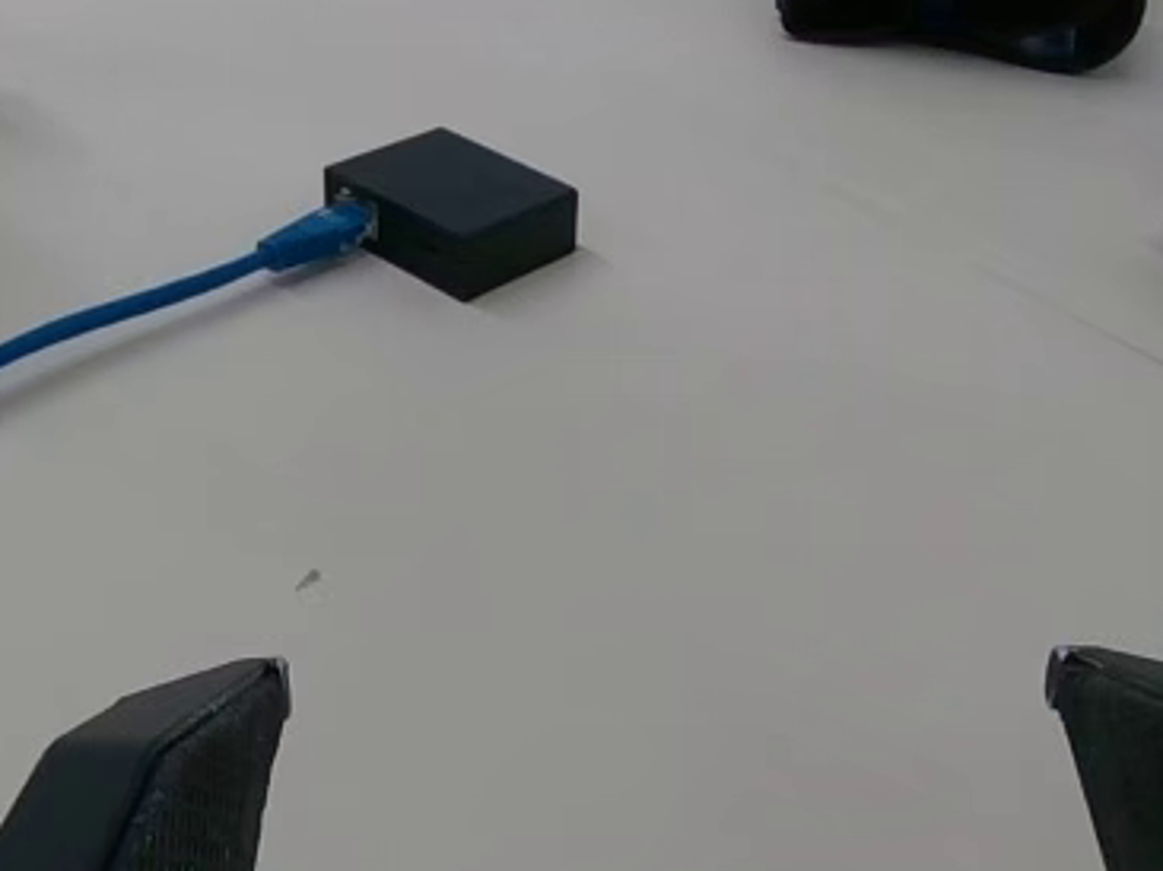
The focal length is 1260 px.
To pick up the small black box at (x=468, y=217), how wide is it across? A rough figure will do.
approximately 6 cm

What distance is the small black box at (x=468, y=217) from the camera at? A rough figure will do.
approximately 32 cm

